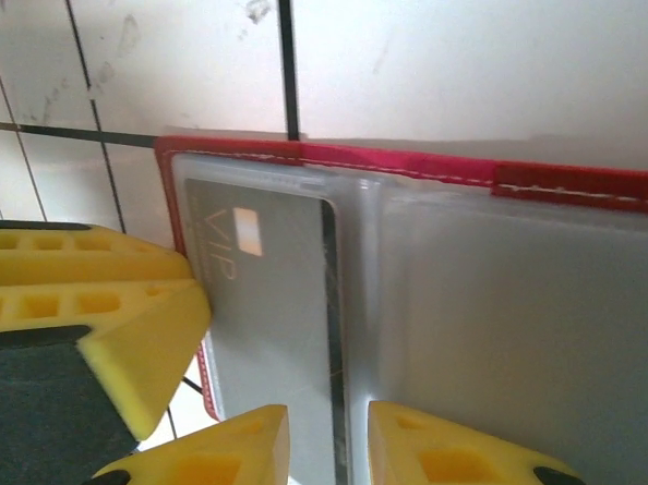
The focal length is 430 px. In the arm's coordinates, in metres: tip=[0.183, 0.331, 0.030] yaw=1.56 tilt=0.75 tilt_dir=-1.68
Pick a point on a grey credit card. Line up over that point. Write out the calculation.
Grey credit card: at (264, 256)
Where the gripper would land: (351, 405)
Gap right in the picture: about -0.026 m
Gap up in the picture: about 0.031 m
Picture right, in the arm's axes = (cos(yaw), sin(yaw)) = (cos(1.56), sin(1.56)) = (0.011, 1.000)
Picture up, in the arm's axes = (-sin(yaw), cos(yaw)) = (-1.000, 0.011)
Move = gap right * picture right + gap up * picture up = -0.026 * (0.011, 1.000) + 0.031 * (-1.000, 0.011) = (-0.031, -0.026) m
Target = tip + move = (0.183, 0.331) + (-0.031, -0.026) = (0.152, 0.305) m
Length of the move = sqrt((-0.031)^2 + (-0.026)^2) = 0.040 m
Lined up already (within 0.02 m)? 0.040 >= 0.02, so no
